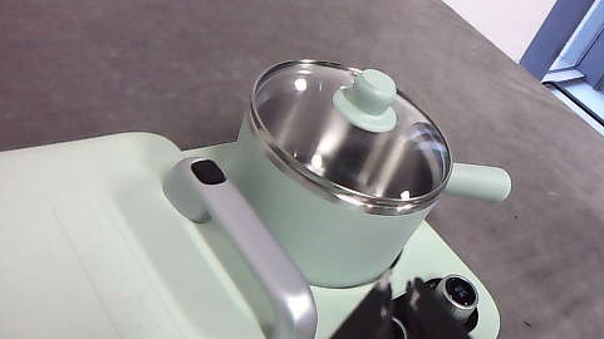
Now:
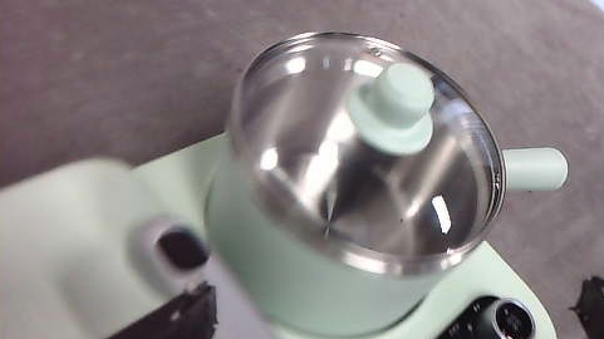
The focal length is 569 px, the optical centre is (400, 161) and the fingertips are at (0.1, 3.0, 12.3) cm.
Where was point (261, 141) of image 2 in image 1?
[272, 128]
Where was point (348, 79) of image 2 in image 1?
[335, 90]
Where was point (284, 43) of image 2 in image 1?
[290, 63]
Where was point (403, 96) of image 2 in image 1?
[373, 86]
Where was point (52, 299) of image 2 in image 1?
[109, 202]
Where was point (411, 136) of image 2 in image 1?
[380, 120]
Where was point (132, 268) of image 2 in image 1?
[169, 194]
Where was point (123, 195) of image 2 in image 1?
[165, 151]
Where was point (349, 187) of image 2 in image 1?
[335, 167]
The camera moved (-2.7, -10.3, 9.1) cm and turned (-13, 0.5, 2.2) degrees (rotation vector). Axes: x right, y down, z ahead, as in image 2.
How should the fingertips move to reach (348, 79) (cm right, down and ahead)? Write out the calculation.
Same point in image 1: (335, 90)
Lens distortion: small
Without the rotation = (335, 90) rotated by (13, -0.5, -2.2) degrees = (321, -45)
Shift in y = -45 - 79 = -124 px
Pixels from centre = -45 - 161 = -206 px
Depth = (focal length · move down - pixels from centre · move ahead) / shift = (569 · (-10.3) - (-206) · 9.1) / (-124) = (-5860.7 - (-1874.6)) / (-124) = -3986.1 / (-124) = 32.1 cm
Right of the camera = (x - centre x) · depth / focal length = (348 - 400) · 32.1 / 569 = -2.9 cm
Down from the camera = (y - centre y) · depth / focal length = (79 - 161) · 32.1 / 569 = -4.6 cm
From the fingertips = (right, down, depth) - fingertips = (-2.9, -4.6, 32.1) - (0.1, 3.0, 12.3) = (-3.0, -7.6, 19.8) cm
Would closing now pinch that exact spot? no
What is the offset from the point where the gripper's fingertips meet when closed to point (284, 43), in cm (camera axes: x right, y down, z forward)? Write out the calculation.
Same point in image 1: (290, 63)
Lens distortion: small
Without the rotation = (290, 63) rotated by (13, -0.5, -2.2) degrees = (271, -73)
Shift in y = -73 - 43 = -116 px
Pixels from centre = -73 - 161 = -234 px
Depth = (focal length · move down - pixels from centre · move ahead) / shift = (569 · (-10.3) - (-234) · 9.1) / (-116) = (-5860.7 - (-2129.4)) / (-116) = -3731.3 / (-116) = 32.2 cm
Right of the camera = (x - centre x) · depth / focal length = (284 - 400) · 32.2 / 569 = -6.6 cm
Down from the camera = (y - centre y) · depth / focal length = (43 - 161) · 32.2 / 569 = -6.7 cm
From the fingertips = (right, down, depth) - fingertips = (-6.6, -6.7, 32.2) - (0.1, 3.0, 12.3) = (-6.7, -9.7, 19.9) cm
Would closing now pinch that exact spot? no
